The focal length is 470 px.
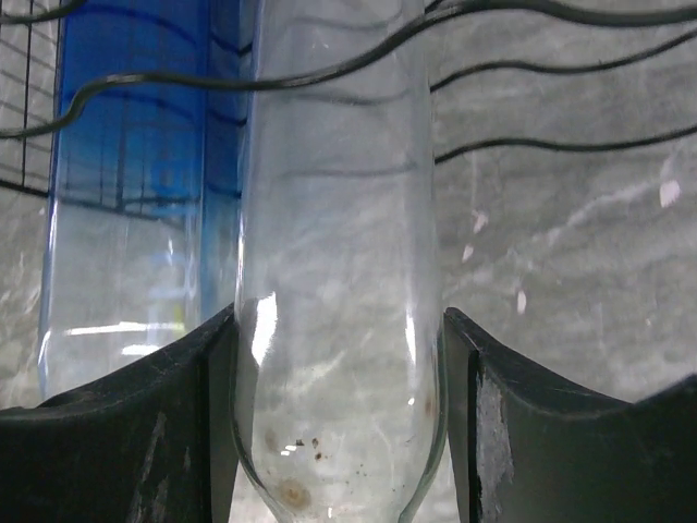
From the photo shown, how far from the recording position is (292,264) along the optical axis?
128mm

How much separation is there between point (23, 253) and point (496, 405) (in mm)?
307

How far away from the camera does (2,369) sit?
0.942ft

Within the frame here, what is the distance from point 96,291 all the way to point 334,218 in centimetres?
10.5

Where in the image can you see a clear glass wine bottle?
(339, 218)

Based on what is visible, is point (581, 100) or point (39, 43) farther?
point (39, 43)

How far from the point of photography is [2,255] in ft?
0.977

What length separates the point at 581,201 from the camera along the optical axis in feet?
0.656

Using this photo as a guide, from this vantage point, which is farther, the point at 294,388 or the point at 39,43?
the point at 39,43

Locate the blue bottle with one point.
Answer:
(132, 196)

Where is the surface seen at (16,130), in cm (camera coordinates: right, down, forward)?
(-21.0, -8.3, 30.5)

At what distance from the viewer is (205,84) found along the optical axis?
19.6cm

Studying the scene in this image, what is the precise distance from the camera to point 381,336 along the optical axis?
124mm

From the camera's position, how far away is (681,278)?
18.5 centimetres

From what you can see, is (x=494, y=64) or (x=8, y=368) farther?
(x=8, y=368)

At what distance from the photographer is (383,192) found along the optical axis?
132mm

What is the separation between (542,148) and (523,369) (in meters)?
0.147

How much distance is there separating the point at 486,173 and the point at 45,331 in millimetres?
188

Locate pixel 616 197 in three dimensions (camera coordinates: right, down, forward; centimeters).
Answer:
(11.5, -2.7, 19.6)
